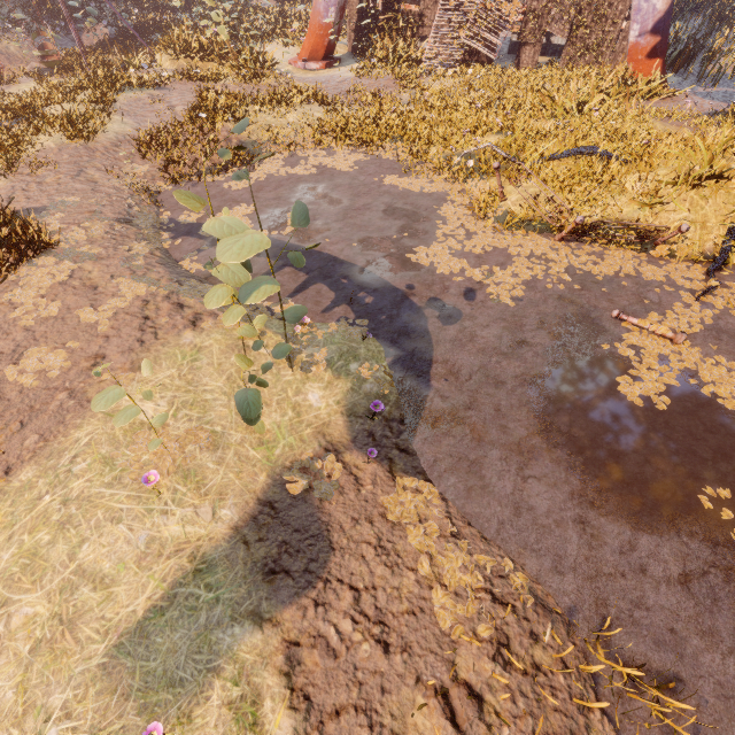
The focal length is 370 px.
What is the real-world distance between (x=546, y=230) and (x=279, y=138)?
9172mm

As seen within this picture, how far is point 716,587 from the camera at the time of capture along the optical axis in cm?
392

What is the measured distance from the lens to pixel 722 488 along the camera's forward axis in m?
4.64

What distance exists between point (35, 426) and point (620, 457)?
758 cm

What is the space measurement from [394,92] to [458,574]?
1869 cm

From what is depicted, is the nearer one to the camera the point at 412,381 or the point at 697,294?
the point at 412,381

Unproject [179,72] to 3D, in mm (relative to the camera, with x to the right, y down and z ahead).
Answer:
(-8327, -13063, 16297)

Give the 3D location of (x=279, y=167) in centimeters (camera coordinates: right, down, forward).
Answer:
(-271, -619, 1134)

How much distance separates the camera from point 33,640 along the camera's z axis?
125 inches

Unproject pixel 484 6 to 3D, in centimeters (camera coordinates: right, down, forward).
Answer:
(537, -1663, 1692)

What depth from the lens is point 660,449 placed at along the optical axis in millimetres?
4996

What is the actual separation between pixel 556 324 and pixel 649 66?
1504 cm

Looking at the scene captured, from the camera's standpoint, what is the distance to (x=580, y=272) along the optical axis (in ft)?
25.3

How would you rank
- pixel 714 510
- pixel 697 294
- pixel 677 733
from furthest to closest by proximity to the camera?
pixel 697 294 → pixel 714 510 → pixel 677 733

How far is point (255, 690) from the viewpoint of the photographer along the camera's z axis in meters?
3.07

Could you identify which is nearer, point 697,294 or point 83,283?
point 83,283

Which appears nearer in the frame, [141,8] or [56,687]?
[56,687]

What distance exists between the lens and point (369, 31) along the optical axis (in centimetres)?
1922

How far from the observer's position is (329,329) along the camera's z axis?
21.1ft

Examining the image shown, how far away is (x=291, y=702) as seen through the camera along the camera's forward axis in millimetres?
3070

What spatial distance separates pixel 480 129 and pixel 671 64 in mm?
13433

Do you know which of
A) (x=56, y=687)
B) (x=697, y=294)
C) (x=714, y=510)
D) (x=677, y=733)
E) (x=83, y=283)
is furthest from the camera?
(x=697, y=294)

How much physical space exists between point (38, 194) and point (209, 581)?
410 inches
